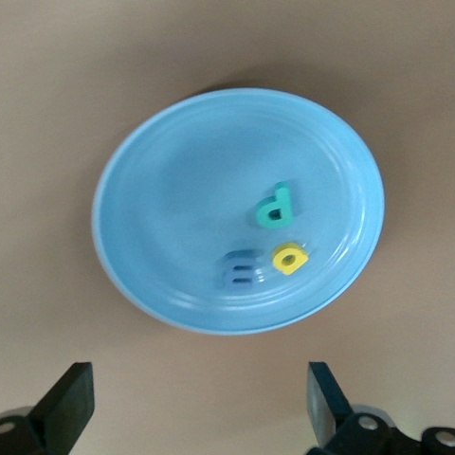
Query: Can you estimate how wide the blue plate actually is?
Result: 7.6 inches
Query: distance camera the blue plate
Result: 10.7 inches
